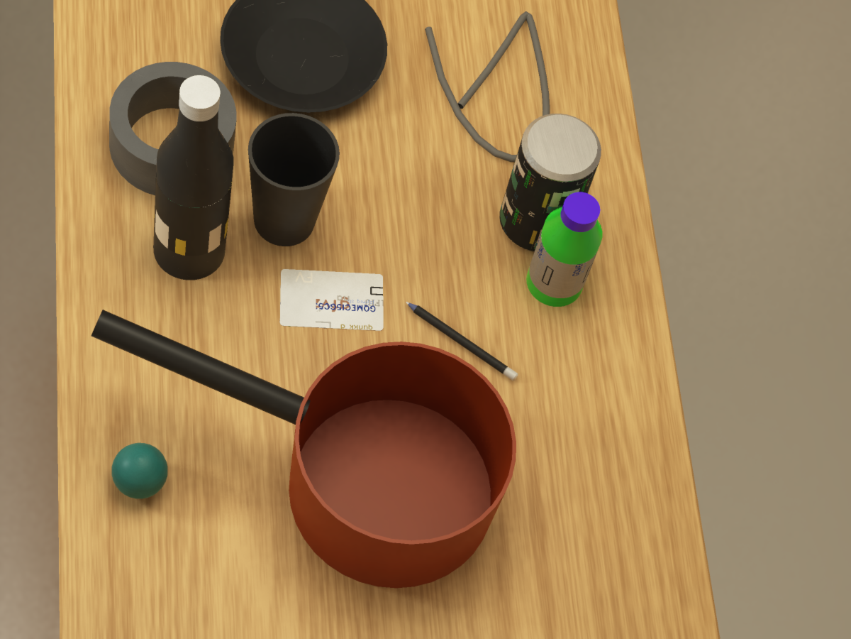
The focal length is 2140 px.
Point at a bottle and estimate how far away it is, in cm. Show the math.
Pixel: (193, 186)
Edges: (156, 175), (232, 180)
Span in the image = sqrt((232 - 156)^2 + (180 - 175)^2) = 76 px
Actual span ≈ 5.9 cm
Depth = focal length * actual span / span in the image = 2140 * 5.9 / 76 = 166.1 cm
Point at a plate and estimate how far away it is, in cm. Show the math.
Pixel: (304, 51)
Edges: (223, 56), (386, 56)
Span in the image = 386 - 223 = 163 px
Actual span ≈ 14.4 cm
Depth = focal length * actual span / span in the image = 2140 * 14.4 / 163 = 189.1 cm
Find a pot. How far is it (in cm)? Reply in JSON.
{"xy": [374, 451], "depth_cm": 172.5}
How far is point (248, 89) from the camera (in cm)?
185.2
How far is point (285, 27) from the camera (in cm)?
191.3
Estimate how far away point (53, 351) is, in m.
2.44
